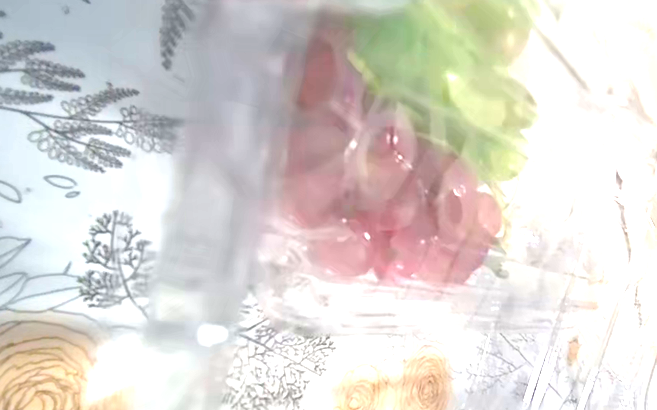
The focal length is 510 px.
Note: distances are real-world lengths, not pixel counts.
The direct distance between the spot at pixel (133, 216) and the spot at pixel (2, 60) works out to 4.0 centimeters.
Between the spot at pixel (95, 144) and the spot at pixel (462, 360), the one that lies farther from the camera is the spot at pixel (462, 360).
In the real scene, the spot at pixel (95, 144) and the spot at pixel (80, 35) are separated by 2.4 centimeters, point to point.
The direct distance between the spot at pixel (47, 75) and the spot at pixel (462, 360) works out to 19.4 centimeters.
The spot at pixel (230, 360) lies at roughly 16.7 centimeters from the camera.
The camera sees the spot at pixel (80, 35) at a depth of 14.8 centimeters.
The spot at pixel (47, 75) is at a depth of 14.3 centimeters.
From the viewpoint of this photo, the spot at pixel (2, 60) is 13.8 centimeters away.
